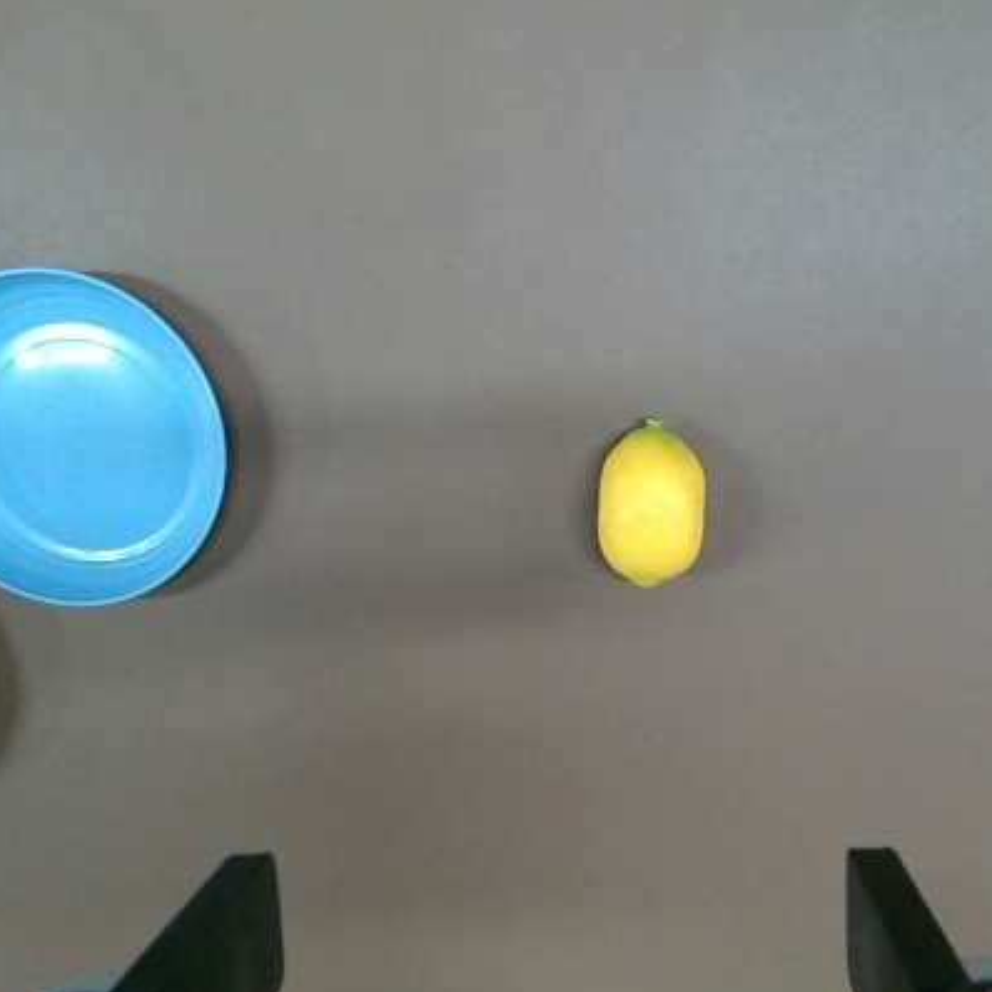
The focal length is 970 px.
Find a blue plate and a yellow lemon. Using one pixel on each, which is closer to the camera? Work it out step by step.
Blue plate: at (56, 437), depth: about 57.4 cm
Yellow lemon: at (649, 504), depth: about 51.3 cm
Depths: 51.3 < 57.4
Closer to the camera: yellow lemon
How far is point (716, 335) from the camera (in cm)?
55.0
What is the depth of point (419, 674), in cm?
60.5
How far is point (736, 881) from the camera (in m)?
0.627
